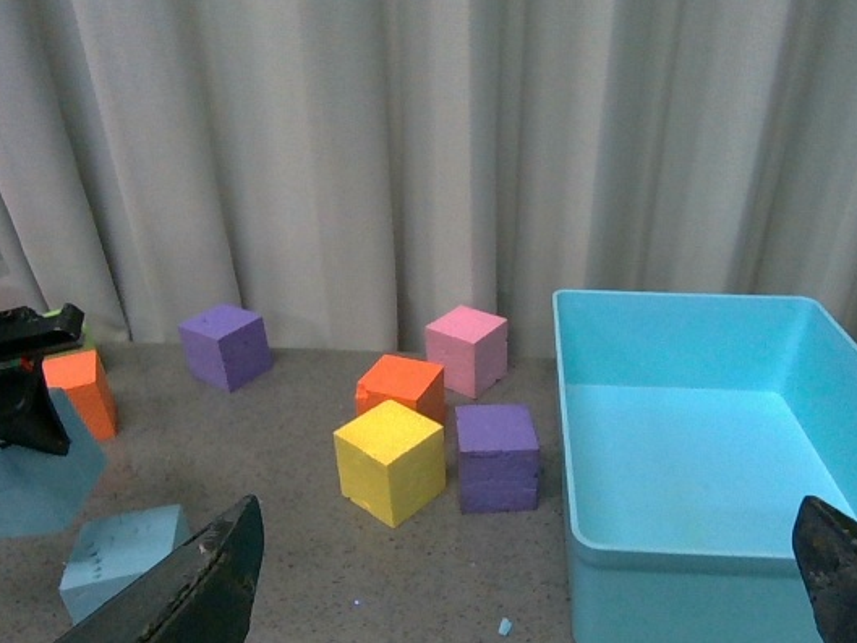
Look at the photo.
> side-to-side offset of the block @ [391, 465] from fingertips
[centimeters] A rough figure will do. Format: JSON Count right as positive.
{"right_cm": -6}
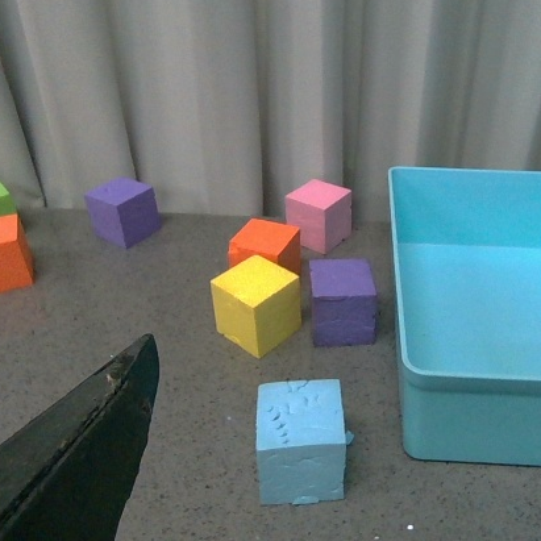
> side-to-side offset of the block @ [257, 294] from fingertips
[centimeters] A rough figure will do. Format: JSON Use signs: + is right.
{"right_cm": -7}
